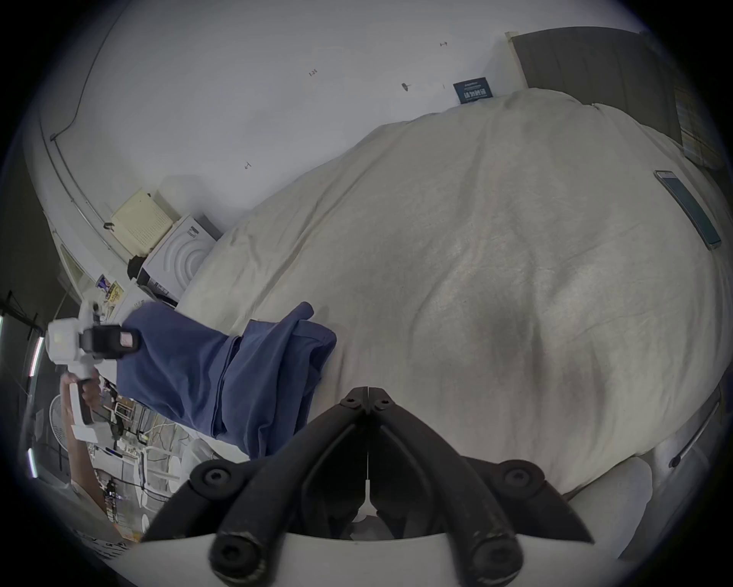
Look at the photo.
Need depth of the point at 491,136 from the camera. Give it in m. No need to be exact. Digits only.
0.31

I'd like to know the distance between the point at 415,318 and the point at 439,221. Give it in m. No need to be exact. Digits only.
0.14

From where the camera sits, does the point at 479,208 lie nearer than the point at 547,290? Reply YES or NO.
NO.

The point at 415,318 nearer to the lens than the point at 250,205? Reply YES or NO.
YES.

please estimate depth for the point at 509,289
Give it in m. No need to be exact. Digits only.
0.16

